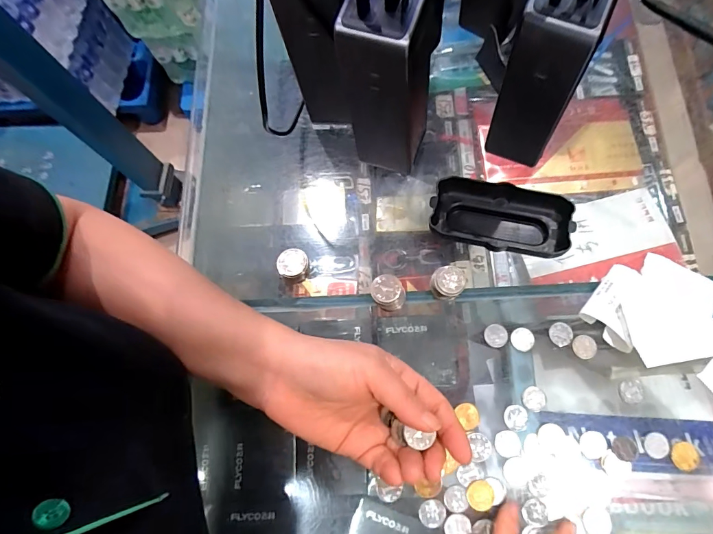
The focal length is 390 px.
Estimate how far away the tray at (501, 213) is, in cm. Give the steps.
Edges: (432, 208), (574, 227)
Real span ≈ 11.8 cm
Span in the image = √((574 − 432)² + (227 − 208)²) = 143 px
Depth = focal length × real span / span in the image = 390 × 11.8 / 143 = 32.2 cm
